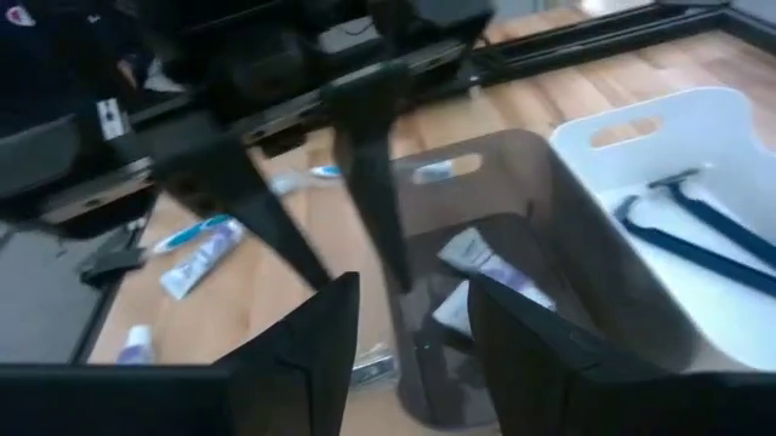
**tcp to the white tray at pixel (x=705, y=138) along the approach axis, how far
Report lengths in meters.**
0.205 meters.

**What translation, sideways and vertical only, points the jaws at the white tray? Report lengths in meters.**
Right: 0.234 meters, then up: 0.010 meters.

